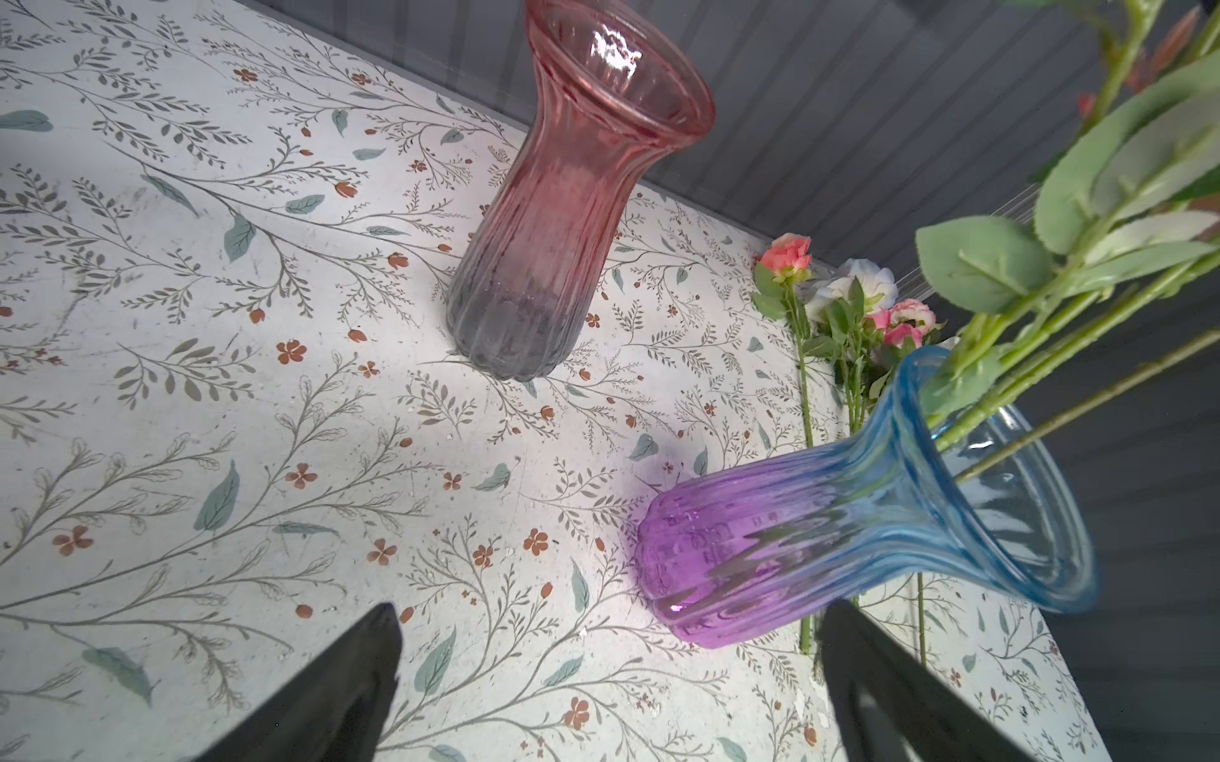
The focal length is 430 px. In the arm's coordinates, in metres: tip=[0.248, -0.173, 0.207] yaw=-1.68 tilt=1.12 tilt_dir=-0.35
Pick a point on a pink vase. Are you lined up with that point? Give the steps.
Pink vase: pixel (567, 218)
Spot straight below the gripper: (449, 668)
Error right in the image: about 0.000 m
Error up in the image: about 0.190 m
Image right, in the arm's axes = (cos(yaw), sin(yaw)) = (cos(-1.68), sin(-1.68)) = (-0.109, -0.994)
Image up, in the arm's axes = (-sin(yaw), cos(yaw)) = (0.994, -0.109)
Move = error right * image right + error up * image up = 0.000 * (-0.109, -0.994) + 0.190 * (0.994, -0.109) = (0.189, -0.021) m
New position = tip + move = (0.248, -0.173) + (0.189, -0.021) = (0.437, -0.194) m
Length of the move = sqrt(0.189^2 + (-0.021)^2) = 0.190 m
Lined up (within 0.02 m)? 0.190 >= 0.02, so no
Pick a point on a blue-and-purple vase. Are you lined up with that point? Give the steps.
Blue-and-purple vase: pixel (825, 528)
Spot straight below the gripper: (449, 668)
Error right in the image: about 0.136 m
Error up in the image: about 0.048 m
Image right, in the arm's axes = (cos(yaw), sin(yaw)) = (cos(-1.68), sin(-1.68)) = (-0.109, -0.994)
Image up, in the arm's axes = (-sin(yaw), cos(yaw)) = (0.994, -0.109)
Move = error right * image right + error up * image up = 0.136 * (-0.109, -0.994) + 0.048 * (0.994, -0.109) = (0.033, -0.140) m
New position = tip + move = (0.248, -0.173) + (0.033, -0.140) = (0.281, -0.313) m
Length of the move = sqrt(0.033^2 + (-0.140)^2) = 0.144 m
Lined up (within 0.02 m)? 0.144 >= 0.02, so no
